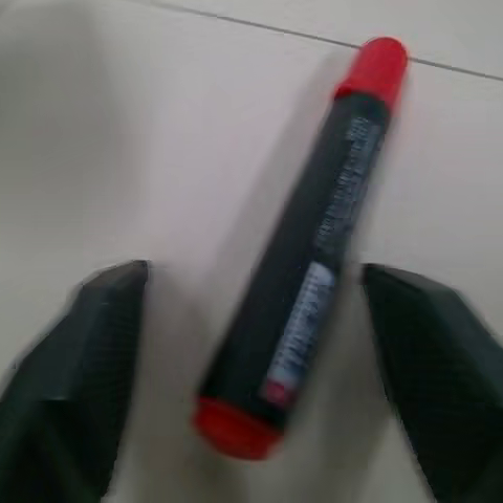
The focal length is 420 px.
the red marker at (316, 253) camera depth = 90 mm.
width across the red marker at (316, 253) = 17 mm.
